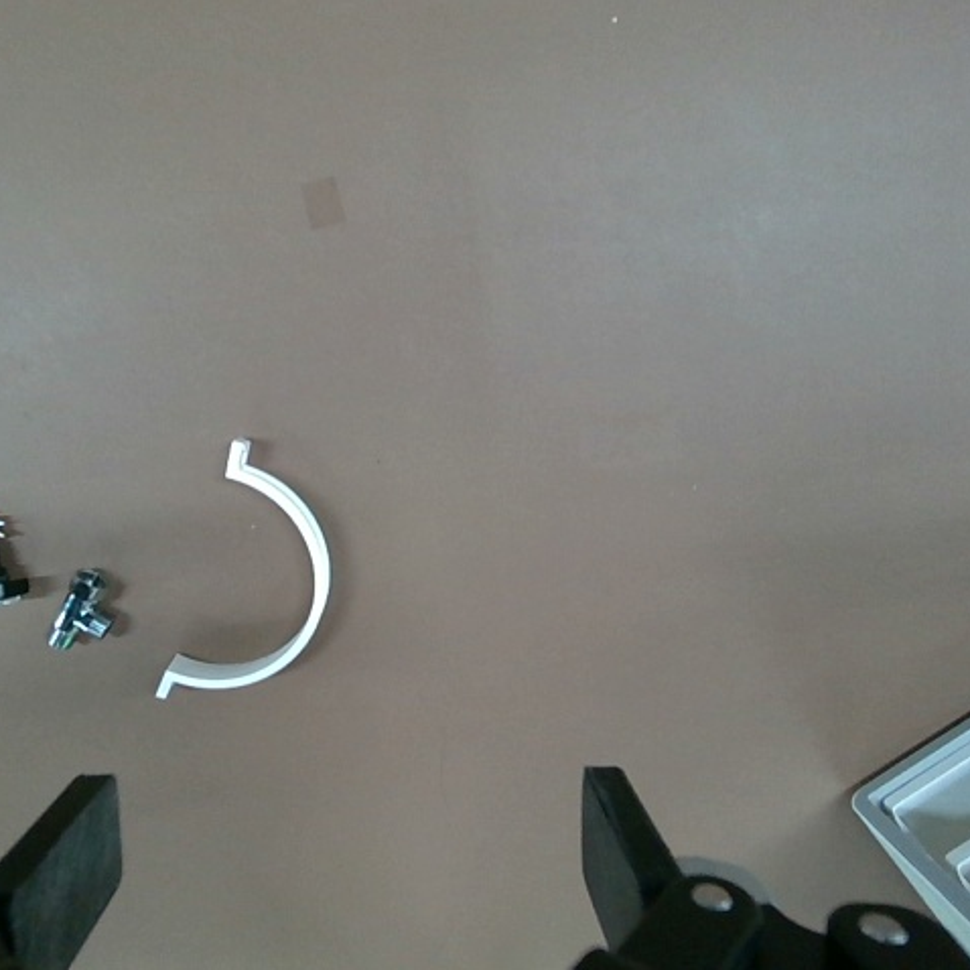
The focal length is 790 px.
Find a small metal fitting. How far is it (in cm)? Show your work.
Position in the image: (82, 609)
Opposite edges: (81, 571), (81, 636)
Size in the image = 636 - 571 = 65 px
Actual size ≈ 4.7 cm
Distance from the camera = focal length × actual size / size in the image = 790 × 4.7 / 65 = 57.1 cm
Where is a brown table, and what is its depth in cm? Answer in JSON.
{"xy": [662, 301], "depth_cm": 52.0}
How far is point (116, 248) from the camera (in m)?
0.527
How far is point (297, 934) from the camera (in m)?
0.609
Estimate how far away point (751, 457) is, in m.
0.534
